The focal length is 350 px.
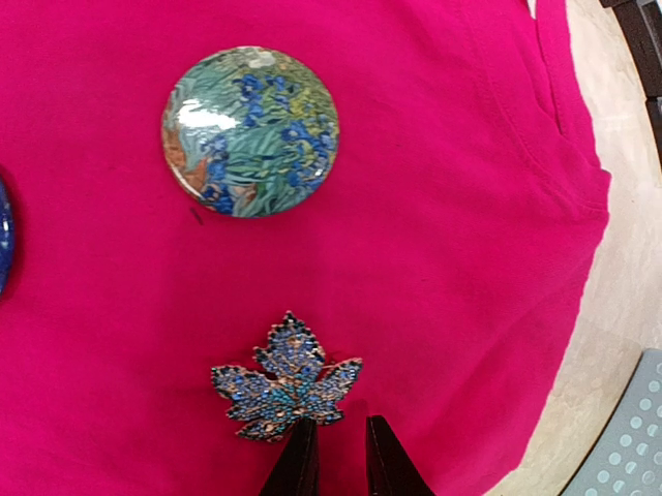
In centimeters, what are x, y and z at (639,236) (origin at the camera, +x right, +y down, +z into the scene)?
(19.4, -0.8, 16.5)

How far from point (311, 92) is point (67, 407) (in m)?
0.114

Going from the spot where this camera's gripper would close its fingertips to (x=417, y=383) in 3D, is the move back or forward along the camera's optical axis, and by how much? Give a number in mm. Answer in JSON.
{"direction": "forward", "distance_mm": 18}

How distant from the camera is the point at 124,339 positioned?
0.081 m

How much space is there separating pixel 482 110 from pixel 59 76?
133 millimetres

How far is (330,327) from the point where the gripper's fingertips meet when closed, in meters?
0.031

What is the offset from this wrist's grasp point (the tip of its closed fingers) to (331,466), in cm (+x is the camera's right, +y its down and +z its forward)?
(-0.2, 1.9, 0.7)

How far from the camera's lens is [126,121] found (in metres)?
0.077

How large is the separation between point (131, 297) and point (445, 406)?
0.366 ft

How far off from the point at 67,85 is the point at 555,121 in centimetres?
17.7

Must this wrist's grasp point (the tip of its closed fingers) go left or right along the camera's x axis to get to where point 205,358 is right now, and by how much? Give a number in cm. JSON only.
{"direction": "left", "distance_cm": 3.5}

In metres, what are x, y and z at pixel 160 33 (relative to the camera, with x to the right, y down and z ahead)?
(-0.047, -0.059, 0.076)

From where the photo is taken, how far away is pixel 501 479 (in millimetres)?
134

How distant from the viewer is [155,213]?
3.24 inches

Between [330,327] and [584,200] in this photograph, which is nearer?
[330,327]

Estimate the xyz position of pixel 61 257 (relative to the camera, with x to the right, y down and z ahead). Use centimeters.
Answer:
(-7.2, 0.3, 7.4)

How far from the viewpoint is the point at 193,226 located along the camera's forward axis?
0.282 ft

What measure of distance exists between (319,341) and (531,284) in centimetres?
8.4

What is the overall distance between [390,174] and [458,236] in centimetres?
3.1

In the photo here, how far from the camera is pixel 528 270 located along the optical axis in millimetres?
119

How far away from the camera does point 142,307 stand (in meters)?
0.082

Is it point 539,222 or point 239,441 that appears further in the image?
point 539,222

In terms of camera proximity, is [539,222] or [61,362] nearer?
[61,362]

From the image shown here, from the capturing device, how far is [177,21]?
0.254 ft

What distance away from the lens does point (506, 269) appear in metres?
0.117
